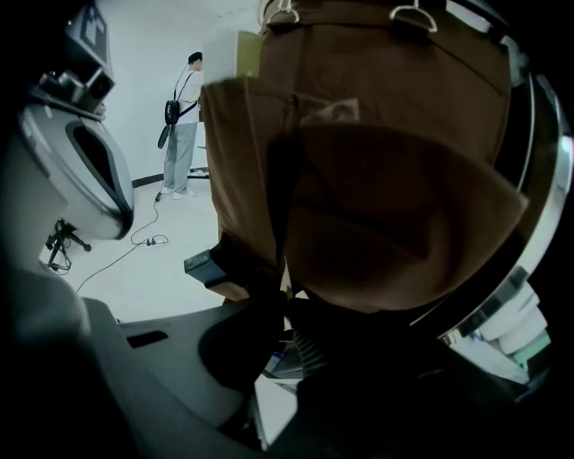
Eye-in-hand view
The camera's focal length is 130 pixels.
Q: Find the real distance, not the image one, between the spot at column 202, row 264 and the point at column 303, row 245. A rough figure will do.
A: 11 cm.
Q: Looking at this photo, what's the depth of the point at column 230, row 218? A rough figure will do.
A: 14 cm.
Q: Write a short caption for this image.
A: Brown bag seen close up by a gripper
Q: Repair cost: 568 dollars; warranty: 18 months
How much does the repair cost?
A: 568 dollars
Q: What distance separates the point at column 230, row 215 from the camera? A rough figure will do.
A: 14 cm.
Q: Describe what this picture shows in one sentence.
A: A wide-angle view from a gripper shows a large brown bag with metal rings up close, while a person in light clothes stands in a white room behind it, with a cable and a small tripod on the floor.
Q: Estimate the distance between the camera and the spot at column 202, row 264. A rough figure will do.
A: 13 cm.
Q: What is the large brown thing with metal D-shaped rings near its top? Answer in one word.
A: Bag
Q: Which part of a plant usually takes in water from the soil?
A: The roots
